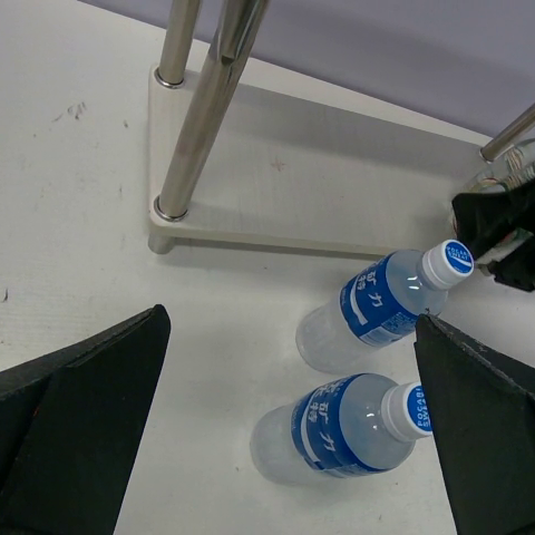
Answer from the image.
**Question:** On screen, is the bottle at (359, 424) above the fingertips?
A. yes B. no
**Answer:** B.

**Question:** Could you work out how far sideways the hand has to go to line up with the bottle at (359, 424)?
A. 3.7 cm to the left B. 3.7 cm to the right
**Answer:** B.

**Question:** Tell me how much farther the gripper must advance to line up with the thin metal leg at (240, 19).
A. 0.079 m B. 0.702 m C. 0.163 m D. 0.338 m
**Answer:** C.

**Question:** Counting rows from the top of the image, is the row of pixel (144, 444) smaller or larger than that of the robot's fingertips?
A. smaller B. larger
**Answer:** B.

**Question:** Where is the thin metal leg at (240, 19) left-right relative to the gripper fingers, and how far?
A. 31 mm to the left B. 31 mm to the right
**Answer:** A.

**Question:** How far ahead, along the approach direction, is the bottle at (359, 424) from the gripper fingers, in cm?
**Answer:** 1.3 cm.

